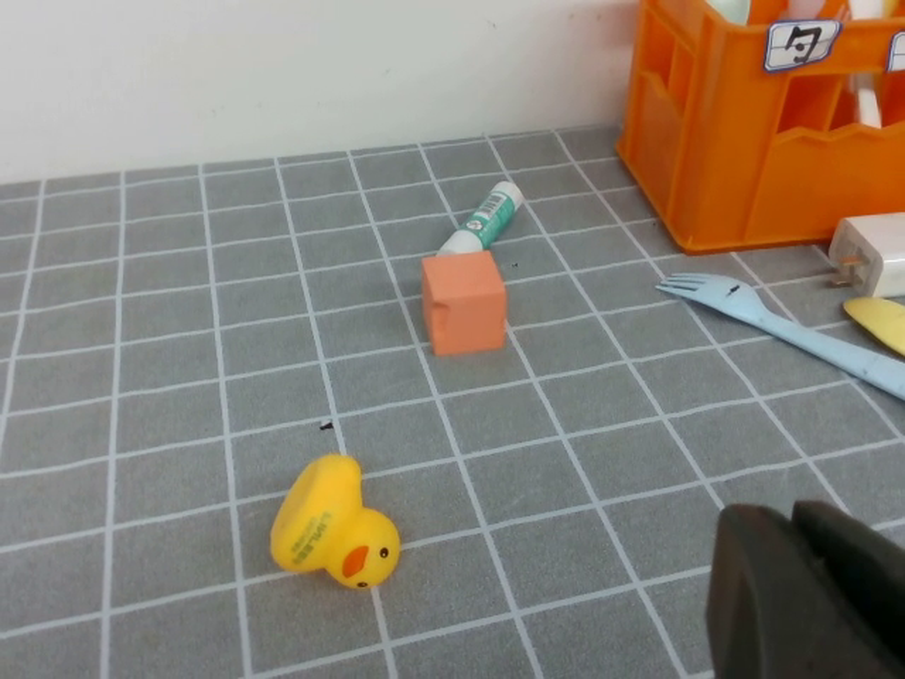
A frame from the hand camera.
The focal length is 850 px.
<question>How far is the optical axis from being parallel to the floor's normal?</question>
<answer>roughly 50°</answer>
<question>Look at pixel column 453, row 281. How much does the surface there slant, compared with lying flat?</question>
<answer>roughly 2°</answer>
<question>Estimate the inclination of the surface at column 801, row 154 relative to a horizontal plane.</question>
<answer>roughly 89°</answer>
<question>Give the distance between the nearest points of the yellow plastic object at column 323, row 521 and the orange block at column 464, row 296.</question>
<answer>roughly 10.8 cm</answer>
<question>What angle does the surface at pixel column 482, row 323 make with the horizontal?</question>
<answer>roughly 90°</answer>
